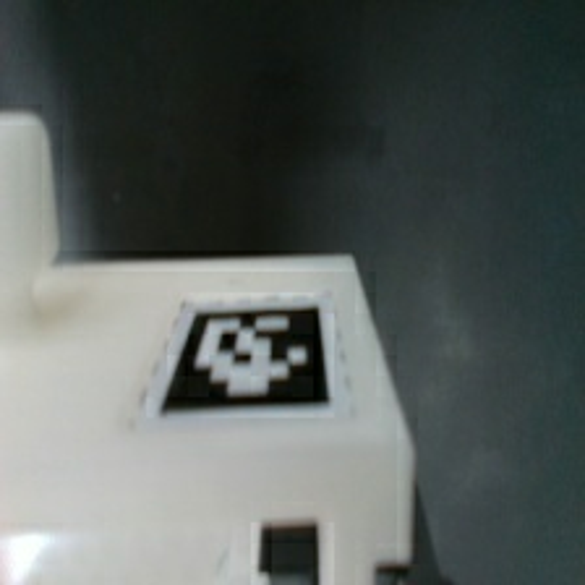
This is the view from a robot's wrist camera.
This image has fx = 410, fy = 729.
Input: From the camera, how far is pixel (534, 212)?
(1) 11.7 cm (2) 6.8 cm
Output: (1)
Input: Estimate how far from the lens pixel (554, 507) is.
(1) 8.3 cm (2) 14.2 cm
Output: (2)
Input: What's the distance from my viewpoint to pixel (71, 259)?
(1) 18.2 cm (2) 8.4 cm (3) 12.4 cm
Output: (3)
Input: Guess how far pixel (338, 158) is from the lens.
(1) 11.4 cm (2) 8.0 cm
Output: (1)
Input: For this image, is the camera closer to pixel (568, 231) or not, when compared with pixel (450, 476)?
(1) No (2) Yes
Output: (2)
